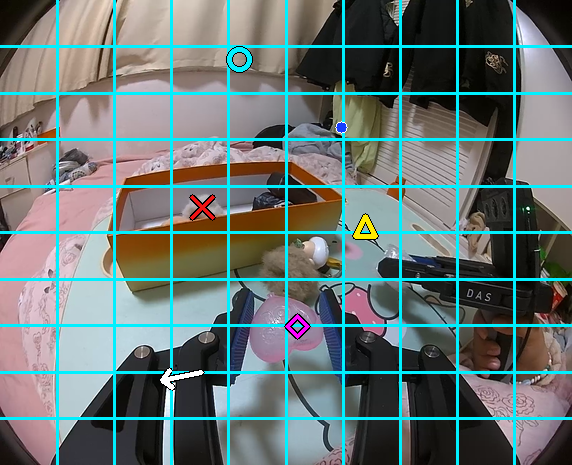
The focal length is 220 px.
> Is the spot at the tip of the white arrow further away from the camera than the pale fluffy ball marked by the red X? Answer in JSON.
{"estimate": false}
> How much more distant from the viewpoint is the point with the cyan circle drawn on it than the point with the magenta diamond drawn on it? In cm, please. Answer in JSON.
{"estimate_cm": 83.2}
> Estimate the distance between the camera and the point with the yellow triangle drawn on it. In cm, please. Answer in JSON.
{"estimate_cm": 34.0}
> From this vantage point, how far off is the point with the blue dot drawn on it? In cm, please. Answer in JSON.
{"estimate_cm": 108.8}
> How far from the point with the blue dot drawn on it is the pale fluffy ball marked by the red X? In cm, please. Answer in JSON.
{"estimate_cm": 111.5}
